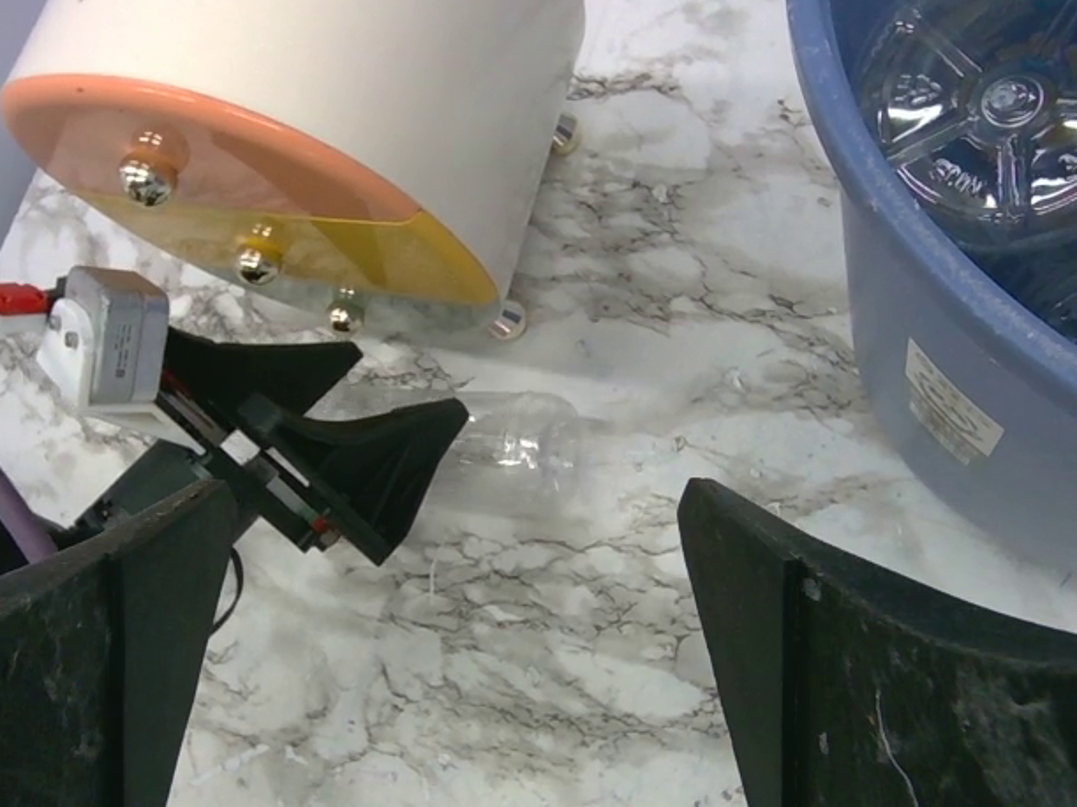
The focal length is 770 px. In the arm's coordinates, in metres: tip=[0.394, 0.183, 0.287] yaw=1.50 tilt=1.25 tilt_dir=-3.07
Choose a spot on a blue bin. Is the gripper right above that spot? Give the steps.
Blue bin: pixel (1049, 446)
Where the gripper would land: (686, 600)
Error right in the image ≈ 0.111 m
Error up in the image ≈ 0.008 m
Image right, in the arm's axes = (cos(yaw), sin(yaw)) = (cos(1.50), sin(1.50)) = (0.071, 0.997)
Image up, in the arm's axes = (-sin(yaw), cos(yaw)) = (-0.997, 0.071)
Move = error right × image right + error up × image up = 0.111 × (0.071, 0.997) + 0.008 × (-0.997, 0.071) = (0.000, 0.111) m
New position = tip + move = (0.394, 0.183) + (0.000, 0.111) = (0.394, 0.294) m
Distance to move = √(0.000² + 0.111²) = 0.111 m
Lined up (within 0.02 m)? 0.111 ≥ 0.02, so no
